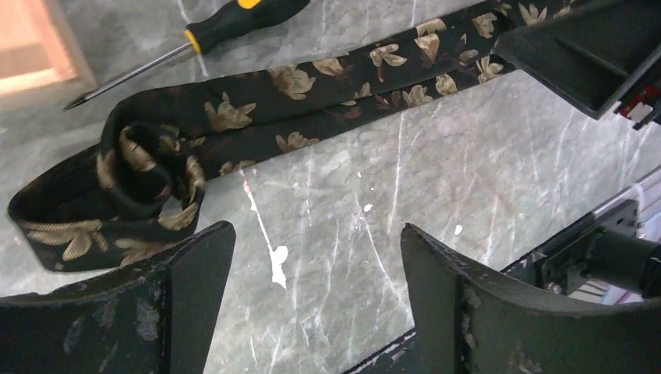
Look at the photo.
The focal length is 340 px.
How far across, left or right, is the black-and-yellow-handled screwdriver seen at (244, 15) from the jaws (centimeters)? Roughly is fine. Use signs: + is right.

-4

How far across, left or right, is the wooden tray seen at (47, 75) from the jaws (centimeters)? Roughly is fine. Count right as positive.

-11

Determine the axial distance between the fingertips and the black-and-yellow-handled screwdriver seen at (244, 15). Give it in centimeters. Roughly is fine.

12

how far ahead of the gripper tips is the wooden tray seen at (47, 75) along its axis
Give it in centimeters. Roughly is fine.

4

